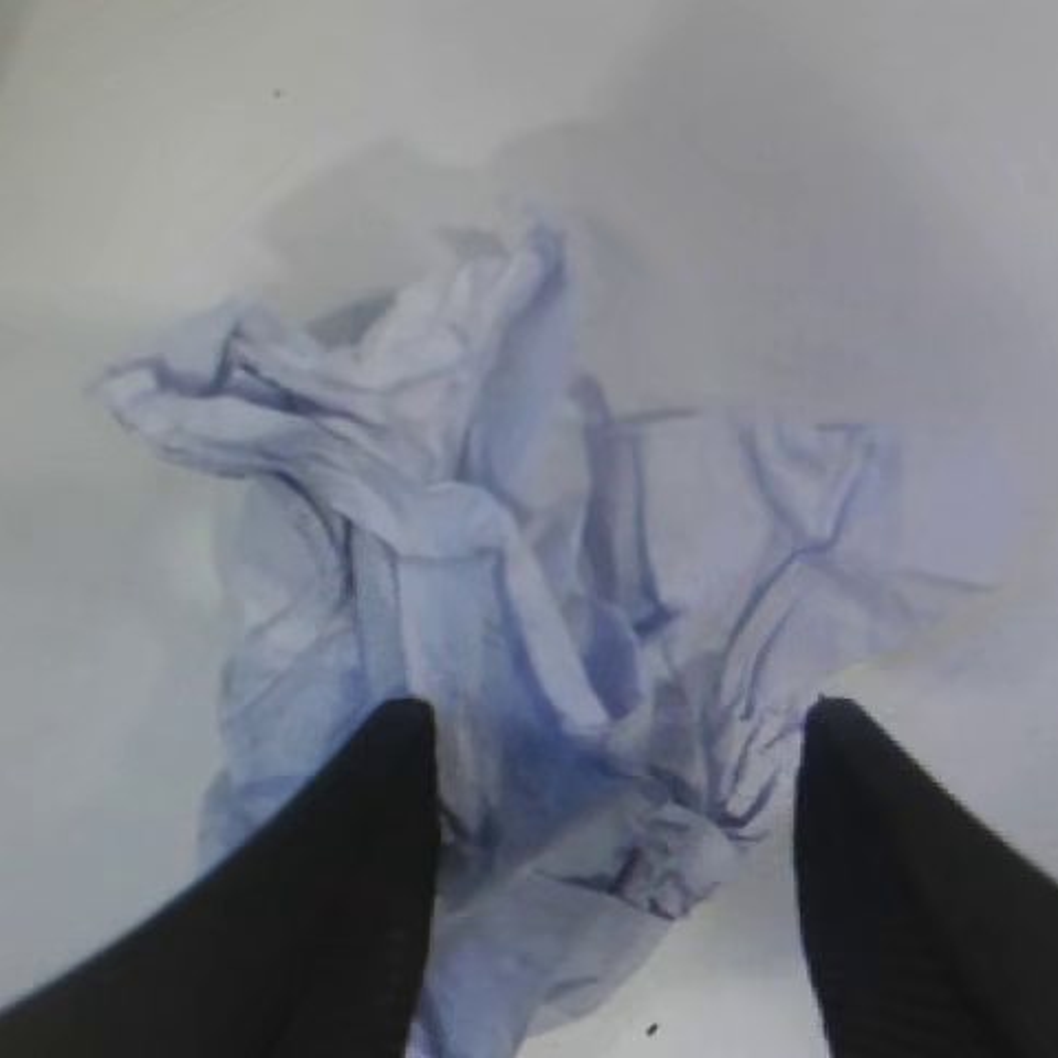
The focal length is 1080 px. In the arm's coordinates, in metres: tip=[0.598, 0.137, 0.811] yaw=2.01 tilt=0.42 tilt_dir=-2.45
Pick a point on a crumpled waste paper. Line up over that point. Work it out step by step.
Crumpled waste paper: pixel (534, 554)
Going straight down, the gripper lands at: (623, 766)
Offset right in the picture ≈ -0.012 m
Offset up in the picture ≈ 0.024 m
Picture right, in the arm's axes = (cos(yaw), sin(yaw)) = (cos(2.01), sin(2.01)) = (-0.425, 0.905)
Picture up, in the arm's axes = (-sin(yaw), cos(yaw)) = (-0.905, -0.425)
Move = offset right × picture right + offset up × picture up = -0.012 × (-0.425, 0.905) + 0.024 × (-0.905, -0.425) = (-0.017, -0.021) m
New position = tip + move = (0.598, 0.137) + (-0.017, -0.021) = (0.581, 0.116) m
Length of the move = √((-0.017)² + (-0.021)²) = 0.027 m
Lined up to begin with (within 0.02 m)? 0.027 ≥ 0.02, so no
